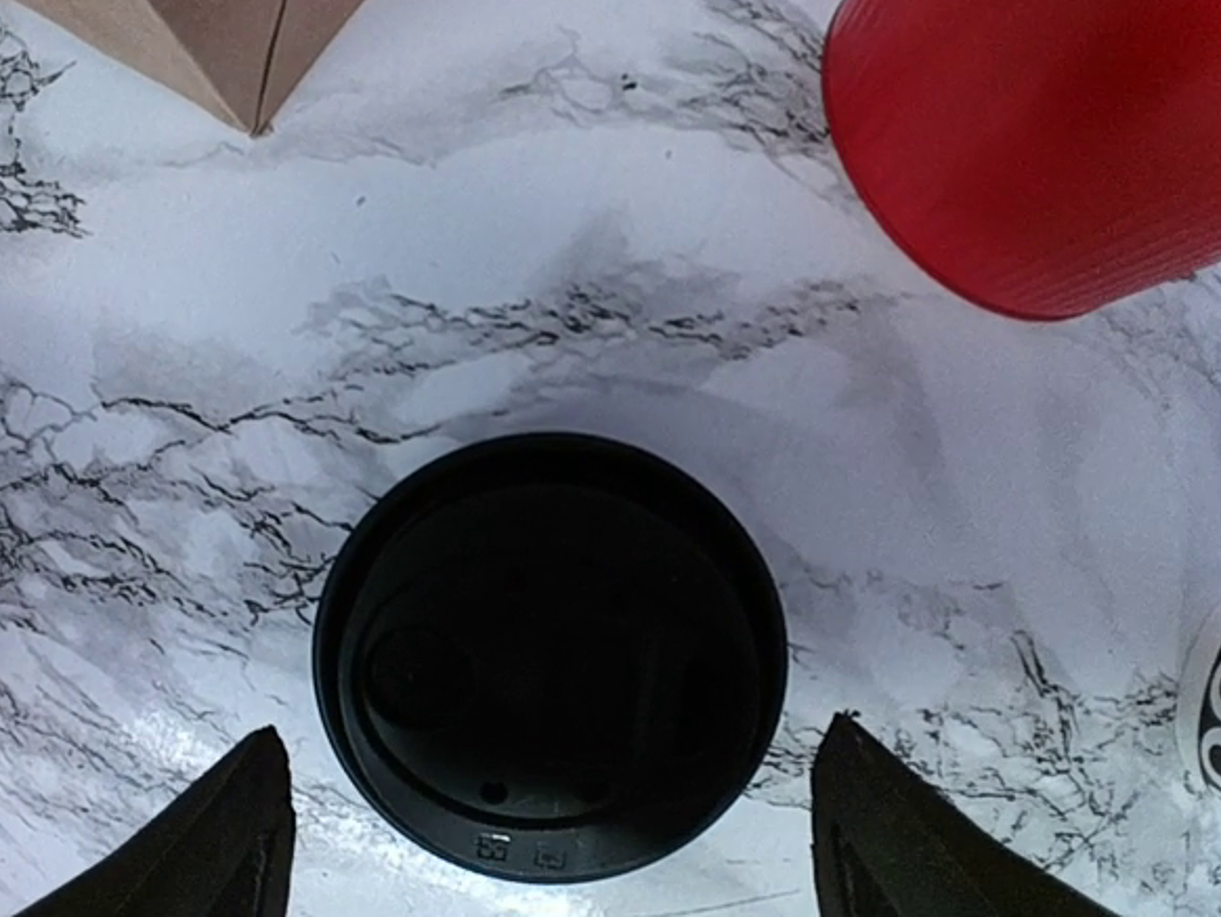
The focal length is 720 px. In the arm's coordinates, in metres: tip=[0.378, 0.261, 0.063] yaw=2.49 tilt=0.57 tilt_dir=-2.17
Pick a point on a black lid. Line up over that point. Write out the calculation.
Black lid: at (550, 632)
Going straight down, the gripper lands at: (554, 732)
Error right in the picture ≈ -0.001 m
Error up in the picture ≈ 0.017 m
Picture right, in the arm's axes = (cos(yaw), sin(yaw)) = (cos(2.49), sin(2.49)) = (-0.795, 0.606)
Picture up, in the arm's axes = (-sin(yaw), cos(yaw)) = (-0.606, -0.795)
Move = error right × picture right + error up × picture up = -0.001 × (-0.795, 0.606) + 0.017 × (-0.606, -0.795) = (-0.010, -0.014) m
New position = tip + move = (0.378, 0.261) + (-0.010, -0.014) = (0.368, 0.247) m
Distance to move = √((-0.010)² + (-0.014)²) = 0.017 m
Lined up before moving (within 0.02 m)? 0.017 < 0.02, so yes
